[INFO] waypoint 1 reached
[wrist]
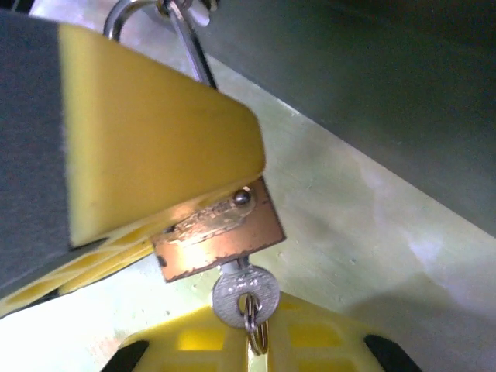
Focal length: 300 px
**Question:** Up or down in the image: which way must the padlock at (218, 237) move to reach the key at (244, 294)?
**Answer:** down

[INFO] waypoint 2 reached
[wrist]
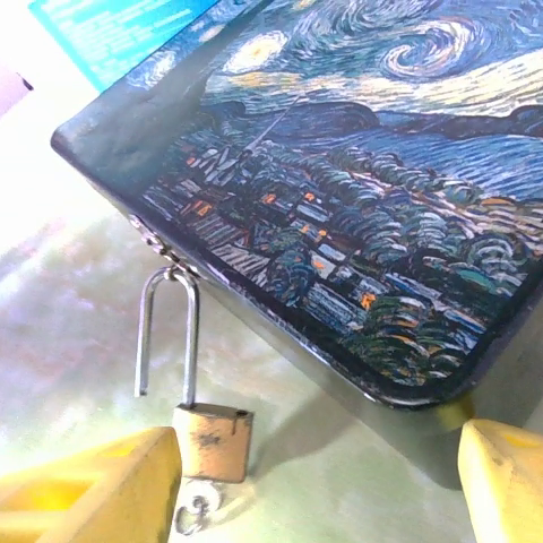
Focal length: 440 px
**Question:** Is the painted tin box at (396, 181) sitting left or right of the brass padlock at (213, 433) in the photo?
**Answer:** right

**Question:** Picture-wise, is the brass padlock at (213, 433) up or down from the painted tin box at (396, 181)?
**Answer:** down

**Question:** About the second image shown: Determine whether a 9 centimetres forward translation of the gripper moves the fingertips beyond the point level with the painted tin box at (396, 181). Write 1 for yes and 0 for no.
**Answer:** 1

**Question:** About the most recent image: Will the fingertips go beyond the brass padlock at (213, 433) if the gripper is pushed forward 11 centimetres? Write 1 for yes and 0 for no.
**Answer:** 1

